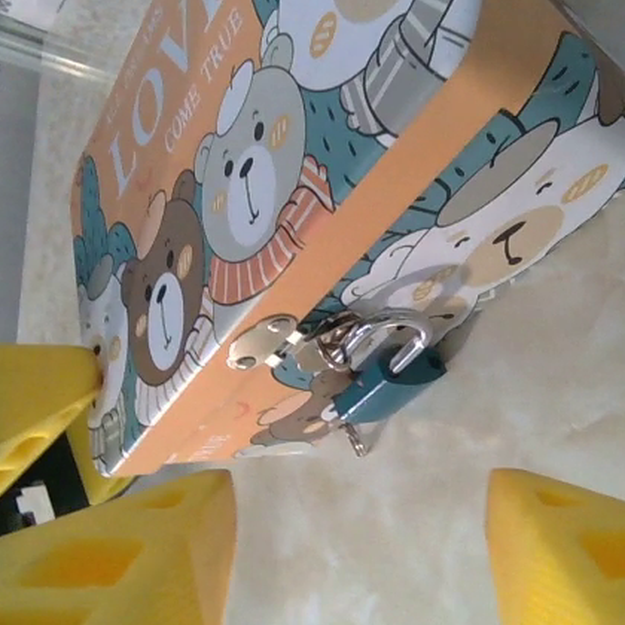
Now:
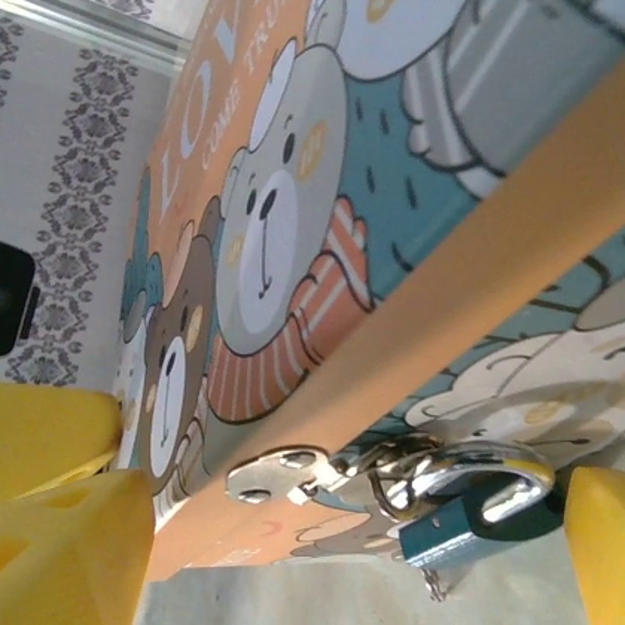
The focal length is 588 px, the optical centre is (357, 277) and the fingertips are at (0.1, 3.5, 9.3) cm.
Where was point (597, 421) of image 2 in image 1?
[456, 298]
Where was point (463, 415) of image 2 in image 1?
[376, 295]
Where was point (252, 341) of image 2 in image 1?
[248, 250]
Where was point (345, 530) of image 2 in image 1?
[292, 412]
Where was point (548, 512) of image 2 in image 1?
[431, 368]
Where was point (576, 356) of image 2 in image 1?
[439, 245]
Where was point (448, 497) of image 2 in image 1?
[369, 362]
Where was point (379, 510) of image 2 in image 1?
[320, 382]
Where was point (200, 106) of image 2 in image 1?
[153, 104]
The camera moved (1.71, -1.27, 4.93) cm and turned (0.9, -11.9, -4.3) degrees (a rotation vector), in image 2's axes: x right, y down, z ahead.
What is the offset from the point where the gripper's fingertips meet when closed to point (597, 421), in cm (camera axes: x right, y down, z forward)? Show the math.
In image 1: (456, 298)
Lens distortion: small
Without the rotation = (456, 298) rotated by (-0.9, 11.9, 4.3) degrees = (586, 321)
Parallax in y = 321 - 421 = -100 px
Pixels from centre = 321 - 277 = 44 px
Depth = (focal length * move down - pixels from centre * move ahead) / parallax = (588 * (-1.27) - 44 * 4.93) / (-100) = (-746.76 - 216.92) / (-100) = -963.68 / (-100) = 9.6 cm
Right of the camera = (x - centre x) * depth / focal length = (597 - 357) * 9.6 / 588 = 3.9 cm
Down from the camera = (y - centre y) * depth / focal length = (421 - 277) * 9.6 / 588 = 2.4 cm
From the fingertips = (right, down, depth) - fingertips = (3.9, 2.4, 9.6) - (0.1, 3.5, 9.3) = (3.8, -1.1, 0.3) cm
Between the fingers? maybe
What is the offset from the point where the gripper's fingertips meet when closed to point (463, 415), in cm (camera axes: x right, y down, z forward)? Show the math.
In image 1: (376, 295)
Lens distortion: small
Without the rotation = (376, 295) rotated by (-0.9, 11.9, 4.3) degrees = (499, 311)
Parallax in y = 311 - 415 = -104 px
Pixels from centre = 311 - 277 = 34 px
Depth = (focal length * move down - pixels from centre * move ahead) / parallax = (588 * (-1.27) - 34 * 4.93) / (-104) = (-746.76 - 167.62) / (-104) = -914.38 / (-104) = 8.8 cm
Right of the camera = (x - centre x) * depth / focal length = (463 - 357) * 8.8 / 588 = 1.6 cm
Down from the camera = (y - centre y) * depth / focal length = (415 - 277) * 8.8 / 588 = 2.1 cm
From the fingertips = (right, down, depth) - fingertips = (1.6, 2.1, 8.8) - (0.1, 3.5, 9.3) = (1.5, -1.4, -0.5) cm
Between the fingers? maybe
